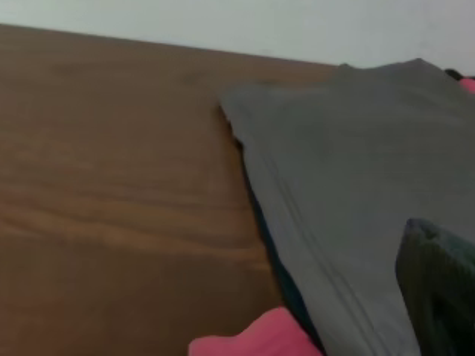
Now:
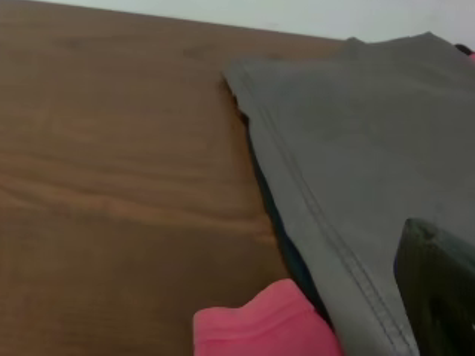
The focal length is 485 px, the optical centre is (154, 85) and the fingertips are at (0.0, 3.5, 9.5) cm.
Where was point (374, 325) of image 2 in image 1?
[366, 353]
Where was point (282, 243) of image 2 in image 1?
[276, 270]
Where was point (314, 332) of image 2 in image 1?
out of view
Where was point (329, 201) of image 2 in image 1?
[322, 228]
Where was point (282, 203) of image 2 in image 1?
[275, 230]
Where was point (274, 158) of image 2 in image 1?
[268, 185]
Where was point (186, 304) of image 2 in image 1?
[182, 333]
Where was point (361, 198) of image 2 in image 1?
[353, 225]
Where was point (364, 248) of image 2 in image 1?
[356, 275]
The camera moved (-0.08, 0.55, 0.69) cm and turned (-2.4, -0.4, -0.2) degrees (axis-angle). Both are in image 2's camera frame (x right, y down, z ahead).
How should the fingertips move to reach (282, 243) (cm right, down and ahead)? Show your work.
Same point in image 1: (276, 270)
Lens distortion: small
With the camera's turn undone = (276, 270) rotated by (2.4, 0.4, 0.2) degrees = (277, 248)
Shift in x = 277 - 282 = -5 px, too small to triangulate
Estimated depth ≈ 30.4 cm
Right of the camera = (x - centre x) · depth / focal length = (282 - 154) · 30.4 / 485 = 8.0 cm
Down from the camera = (y - centre y) · depth / focal length = (243 - 85) · 30.4 / 485 = 9.9 cm
Offset = (right, down, depth) - fingertips = (8.0, 9.9, 30.4) - (0.0, 3.5, 9.5) = (8.0, 6.4, 20.9) cm
Is that point where the fingertips would close? no
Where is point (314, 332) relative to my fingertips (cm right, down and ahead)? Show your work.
Same point in image 1: out of view, so can't triangulate
Estimated depth ≈ 23.3 cm
Right of the camera ≈ 7.8 cm
Down from the camera ≈ 12.0 cm
Offset = (right, down, depth) - fingertips = (7.8, 12.0, 23.3) - (0.0, 3.5, 9.5) = (7.8, 8.5, 13.8) cm
Is that point where the fingertips would close? no
